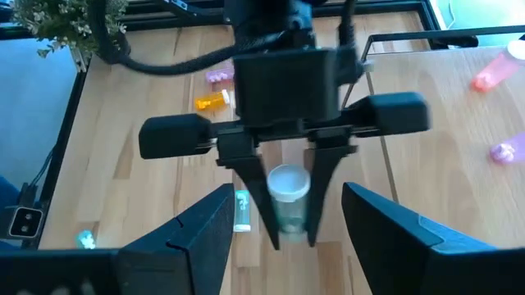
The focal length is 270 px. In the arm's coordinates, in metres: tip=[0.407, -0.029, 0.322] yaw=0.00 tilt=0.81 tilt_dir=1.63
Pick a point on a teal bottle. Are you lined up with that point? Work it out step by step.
Teal bottle: pixel (287, 197)
Spot straight below the gripper: (289, 230)
Offset right in the image ≈ -0.002 m
Offset up in the image ≈ 0.018 m
Image right, in the arm's axes = (cos(yaw), sin(yaw)) = (cos(0.00), sin(0.00)) = (1.000, 0.000)
Image up, in the arm's axes = (-sin(yaw), cos(yaw)) = (0.000, 1.000)
Move = offset right * image right + offset up * image up = -0.002 * (1.000, 0.000) + 0.018 * (0.000, 1.000) = (-0.002, 0.018) m
Target = tip + move = (0.407, -0.029) + (-0.002, 0.018) = (0.405, -0.011) m
Distance to move = sqrt((-0.002)^2 + 0.018^2) = 0.018 m
Lined up (within 0.02 m)? 0.018 < 0.02, so yes
